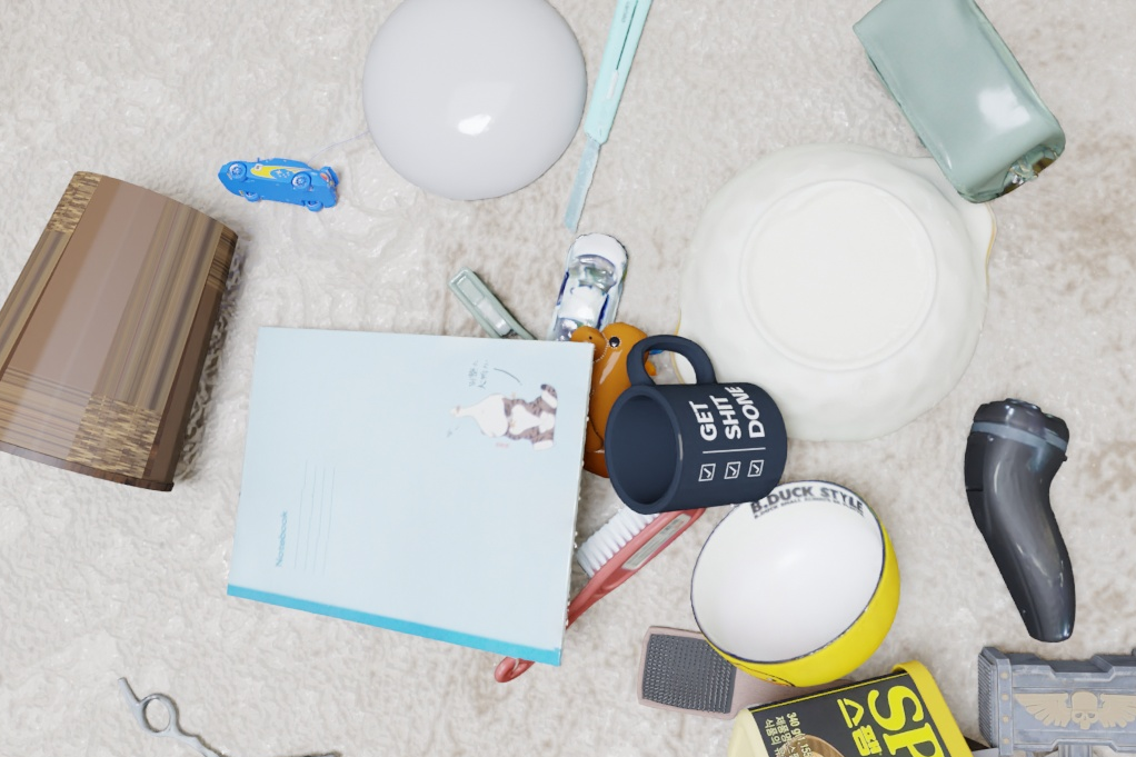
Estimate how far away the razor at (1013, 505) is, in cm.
58.7
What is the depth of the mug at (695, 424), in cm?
58.2
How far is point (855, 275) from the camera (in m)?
0.58
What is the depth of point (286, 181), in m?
0.66
